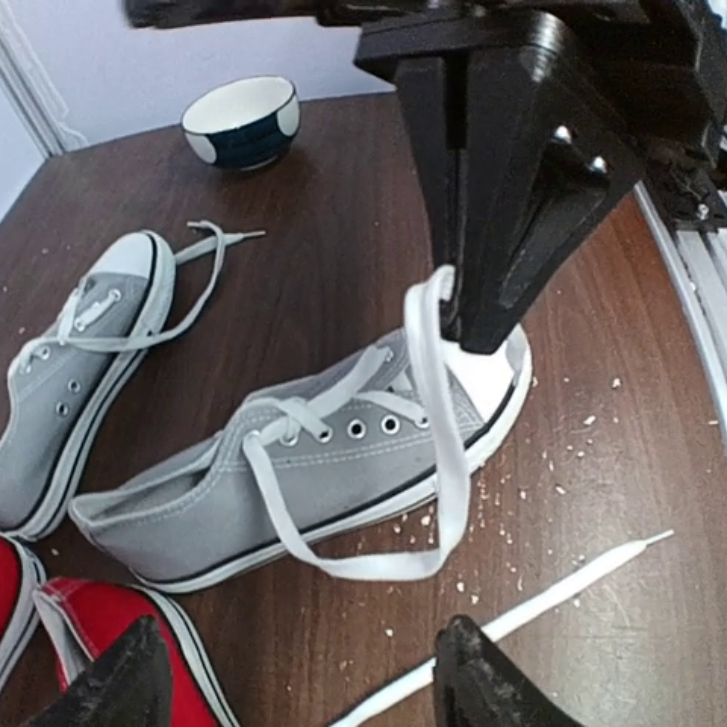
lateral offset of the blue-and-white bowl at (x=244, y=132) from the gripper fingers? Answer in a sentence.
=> My estimate is 5.1 cm left.
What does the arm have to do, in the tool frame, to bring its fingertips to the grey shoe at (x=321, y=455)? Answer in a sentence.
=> Move the gripper 0.9 cm right, 4.2 cm down and 13.7 cm forward.
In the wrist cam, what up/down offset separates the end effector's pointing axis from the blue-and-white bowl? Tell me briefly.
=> About 11.4 cm up.
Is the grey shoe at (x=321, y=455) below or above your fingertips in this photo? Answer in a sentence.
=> The grey shoe at (x=321, y=455) appears above the fingertips in the photo.
